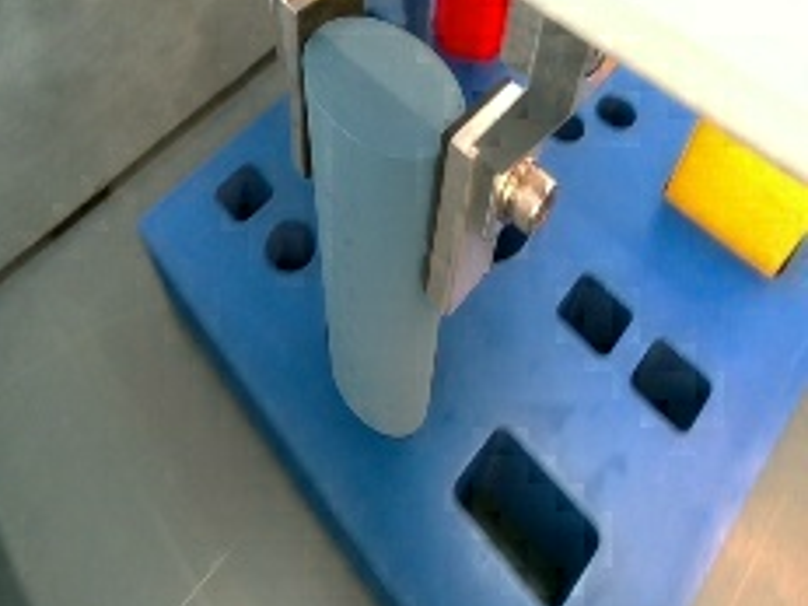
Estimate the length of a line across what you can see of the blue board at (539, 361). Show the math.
Actual span ≈ 17.5 cm
Opposite edges: (325, 515), (707, 243)
Apparent span = √((707 - 325)² + (515 - 243)²) = 469 px
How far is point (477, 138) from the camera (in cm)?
11.4
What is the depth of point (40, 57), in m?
0.296
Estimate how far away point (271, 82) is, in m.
0.355
